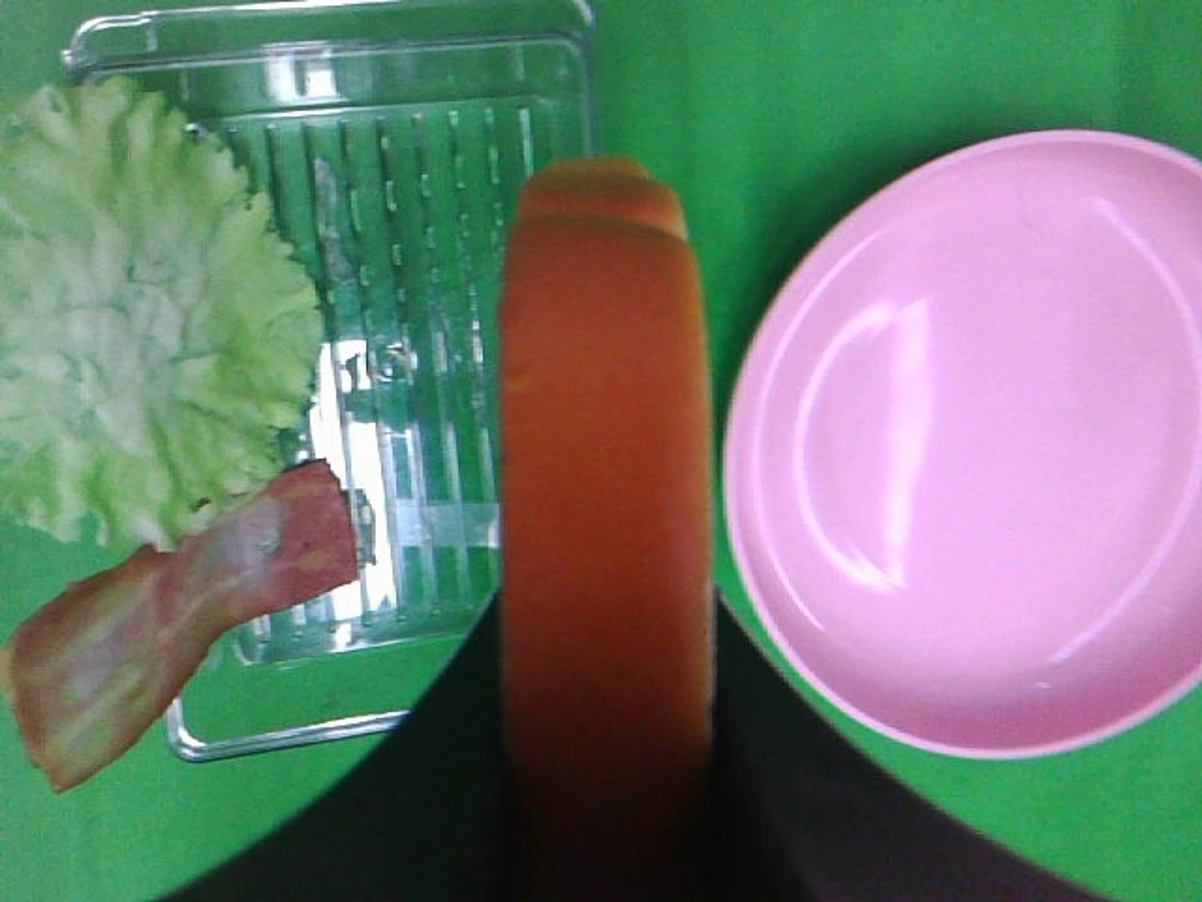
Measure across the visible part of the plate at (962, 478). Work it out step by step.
Real size ≈ 19.8 cm
Edges: (962, 151), (962, 754)
Apparent size = 754 - 151 = 603 px
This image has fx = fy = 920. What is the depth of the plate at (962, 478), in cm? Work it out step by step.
Distance = focal length · real size / apparent size = 920 · 19.8 / 603 = 30.2 cm
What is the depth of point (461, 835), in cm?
6.7
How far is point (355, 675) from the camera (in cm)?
31.1
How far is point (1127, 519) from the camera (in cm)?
33.9
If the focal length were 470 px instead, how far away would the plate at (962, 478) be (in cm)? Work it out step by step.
Distance = focal length · real size / apparent size = 470 · 19.8 / 603 = 15.4 cm
